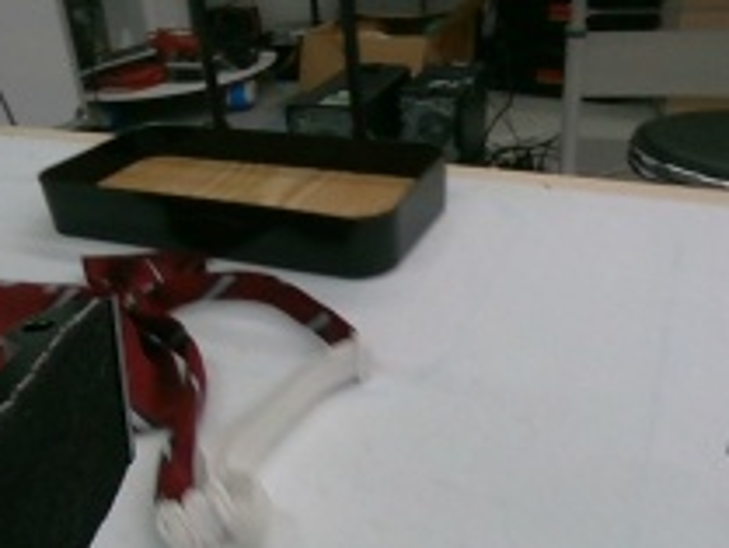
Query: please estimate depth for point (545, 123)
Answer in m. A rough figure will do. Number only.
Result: 2.6
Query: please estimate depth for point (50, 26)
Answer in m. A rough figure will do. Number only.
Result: 2.3
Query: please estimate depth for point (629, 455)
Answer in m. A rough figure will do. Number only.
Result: 0.2
